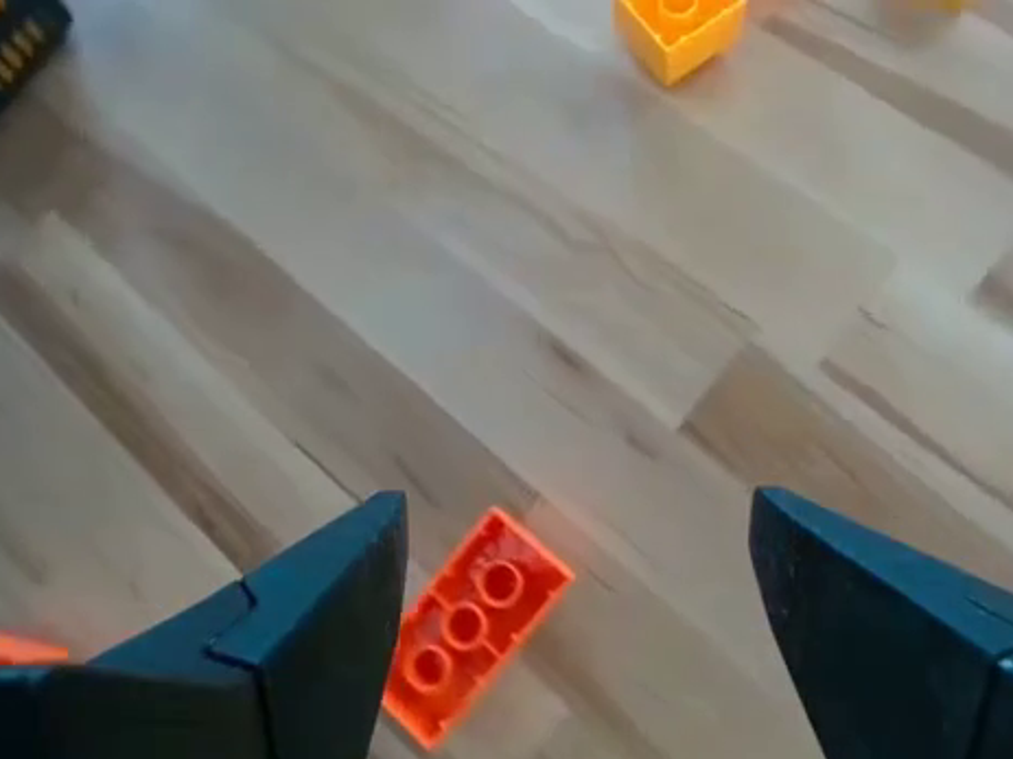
How long is the orange block at (471, 624)? Answer in millimetres. Answer: Somewhere around 65 mm.
Looking at the picture, what's the actual width of the orange block at (471, 624)? Answer in millimetres. Answer: 32 mm, roughly.
What's the distance to the orange block at (471, 624) from the camera position? Answer in millimetres. Answer: Approximately 208 mm.
